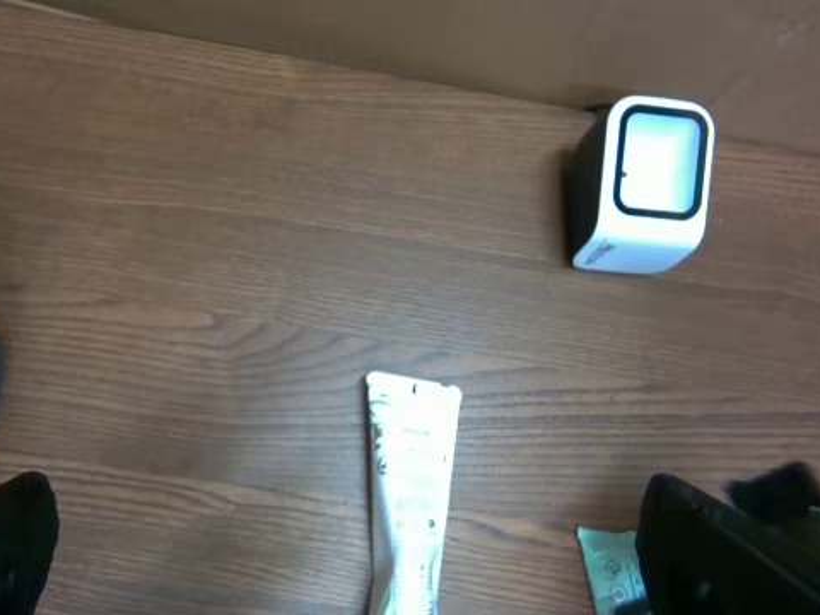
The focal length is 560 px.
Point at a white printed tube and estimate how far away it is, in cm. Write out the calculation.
Position in the image: (414, 404)
Endpoints: (373, 493), (448, 493)
Size in the image = 448 - 373 = 75 px
Physical size ≈ 5.3 cm
Depth = focal length * physical size / size in the image = 560 * 5.3 / 75 = 39.6 cm
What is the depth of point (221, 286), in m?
0.443
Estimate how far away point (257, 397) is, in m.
0.420
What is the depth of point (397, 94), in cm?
51.4
